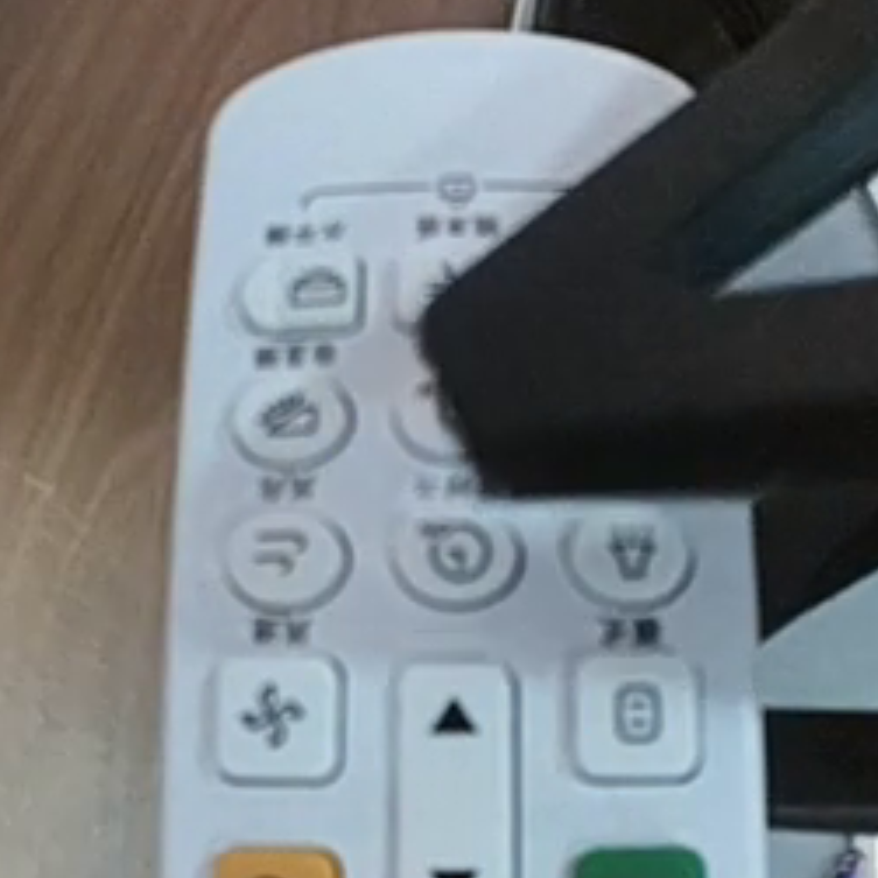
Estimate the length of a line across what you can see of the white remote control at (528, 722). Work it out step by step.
Actual size: about 4.4 cm
Opposite edges: (166, 722), (760, 722)
Size in the image = 760 - 166 = 594 px
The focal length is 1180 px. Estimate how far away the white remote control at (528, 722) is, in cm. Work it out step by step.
Depth = focal length * actual size / size in the image = 1180 * 4.4 / 594 = 8.7 cm
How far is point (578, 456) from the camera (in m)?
0.066
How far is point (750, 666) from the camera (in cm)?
8.6
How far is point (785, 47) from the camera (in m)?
0.073
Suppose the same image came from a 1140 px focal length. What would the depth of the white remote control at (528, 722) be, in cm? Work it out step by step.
Depth = focal length * actual size / size in the image = 1140 * 4.4 / 594 = 8.4 cm
